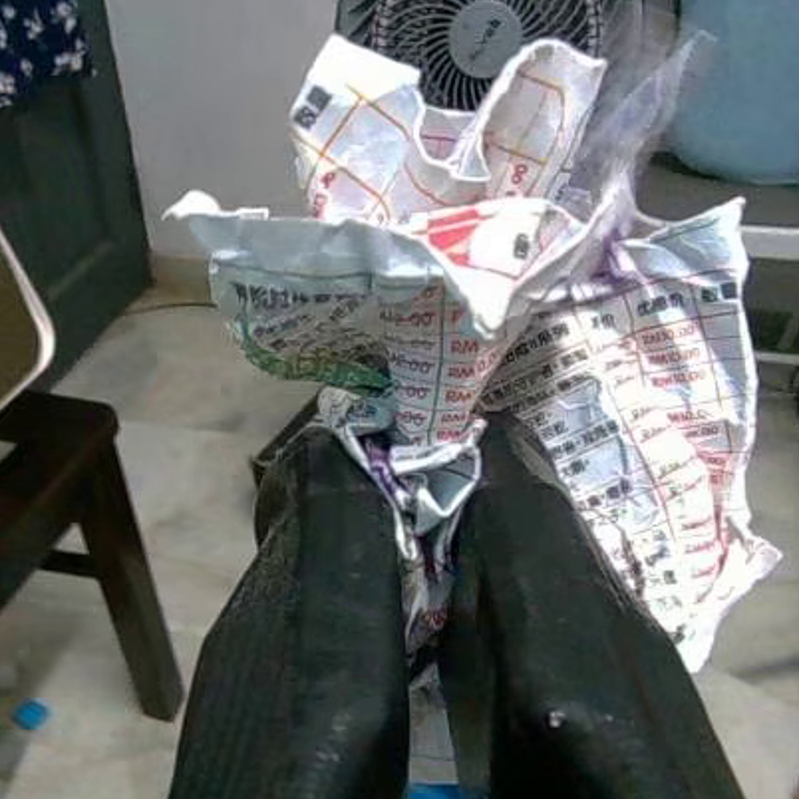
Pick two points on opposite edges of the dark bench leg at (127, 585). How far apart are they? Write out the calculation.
Physical size ≈ 4.7 cm
Opposite edges: (104, 592), (152, 578)
Size in pixels = sqrt((152 - 104)^2 + (592 - 578)^2) = 50 px
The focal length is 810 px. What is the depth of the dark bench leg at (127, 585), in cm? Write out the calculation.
Distance = focal length * physical size / size in pixels = 810 * 4.7 / 50 = 76.1 cm
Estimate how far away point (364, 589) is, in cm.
6.3
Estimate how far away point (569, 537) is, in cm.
6.8
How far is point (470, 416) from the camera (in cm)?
7.7
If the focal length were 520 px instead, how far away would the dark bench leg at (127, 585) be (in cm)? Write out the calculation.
Distance = focal length * physical size / size in pixels = 520 * 4.7 / 50 = 48.9 cm
